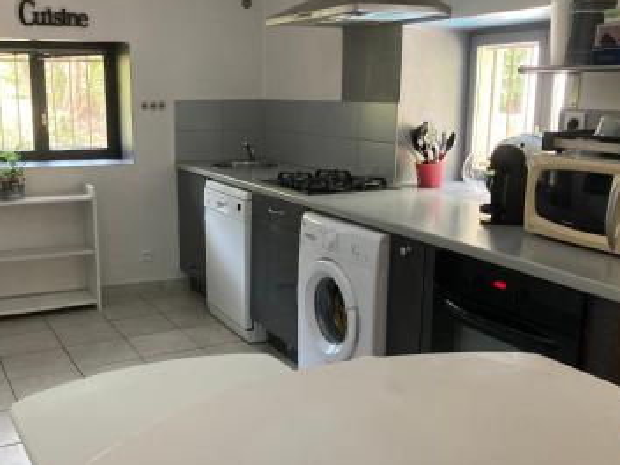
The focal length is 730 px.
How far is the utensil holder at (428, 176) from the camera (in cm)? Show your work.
Edges: (416, 174), (444, 174)
True size: about 14.3 cm
Size in the image = 444 - 416 = 28 px
Depth = focal length * true size / size in the image = 730 * 14.3 / 28 = 372.8 cm
